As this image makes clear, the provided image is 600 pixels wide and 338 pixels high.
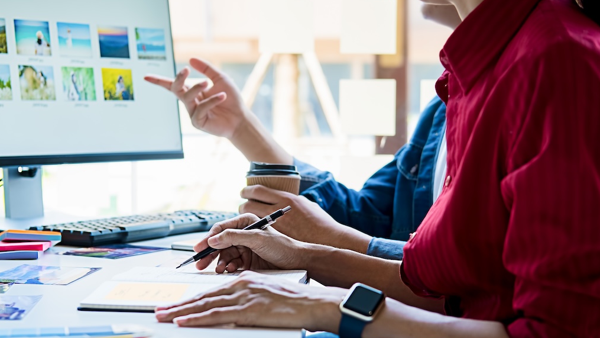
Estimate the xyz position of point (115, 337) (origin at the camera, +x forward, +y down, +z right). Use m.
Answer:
(0.66, 0.17, -0.19)

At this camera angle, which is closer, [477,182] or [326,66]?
[477,182]

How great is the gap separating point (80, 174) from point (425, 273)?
2338mm

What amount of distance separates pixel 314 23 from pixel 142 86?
1.31m

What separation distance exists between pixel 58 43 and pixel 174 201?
1.98 metres

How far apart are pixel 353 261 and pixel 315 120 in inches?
87.1

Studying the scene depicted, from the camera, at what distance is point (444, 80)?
111 cm

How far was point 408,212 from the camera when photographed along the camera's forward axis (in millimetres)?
1578

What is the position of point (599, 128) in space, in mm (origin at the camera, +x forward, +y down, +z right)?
(684, -42, 310)

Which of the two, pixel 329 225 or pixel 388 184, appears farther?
pixel 388 184

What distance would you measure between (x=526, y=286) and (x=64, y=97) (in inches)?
45.7

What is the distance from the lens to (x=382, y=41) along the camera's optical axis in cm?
251

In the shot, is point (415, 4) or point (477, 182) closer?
point (477, 182)

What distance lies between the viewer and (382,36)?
2507 mm

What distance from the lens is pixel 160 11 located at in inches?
65.3

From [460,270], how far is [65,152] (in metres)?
1.03

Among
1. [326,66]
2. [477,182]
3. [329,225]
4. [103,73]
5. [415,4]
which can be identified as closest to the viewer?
[477,182]

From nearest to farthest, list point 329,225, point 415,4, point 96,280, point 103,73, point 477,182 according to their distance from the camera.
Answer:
1. point 477,182
2. point 96,280
3. point 329,225
4. point 103,73
5. point 415,4

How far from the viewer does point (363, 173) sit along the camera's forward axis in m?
2.62

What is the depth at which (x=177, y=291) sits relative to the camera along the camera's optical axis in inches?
35.6

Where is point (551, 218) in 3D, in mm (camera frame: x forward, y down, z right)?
(678, 52, 260)

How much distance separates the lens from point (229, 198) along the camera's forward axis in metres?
3.39

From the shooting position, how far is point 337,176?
8.58ft
